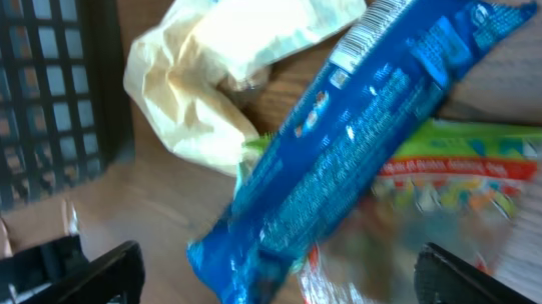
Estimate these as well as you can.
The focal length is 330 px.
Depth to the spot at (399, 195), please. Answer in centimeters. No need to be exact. 14cm
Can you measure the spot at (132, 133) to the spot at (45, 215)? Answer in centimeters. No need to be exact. 43cm
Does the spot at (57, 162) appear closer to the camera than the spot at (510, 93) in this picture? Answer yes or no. no
